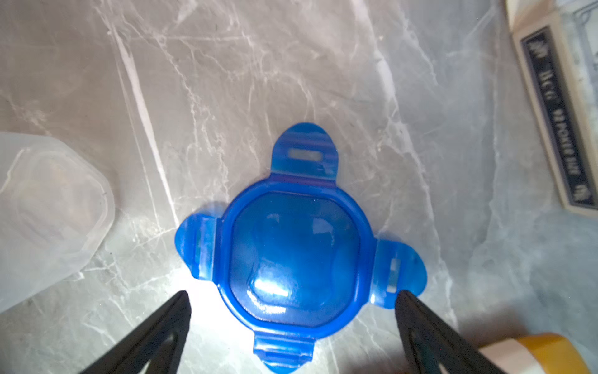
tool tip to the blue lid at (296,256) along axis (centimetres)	2.2
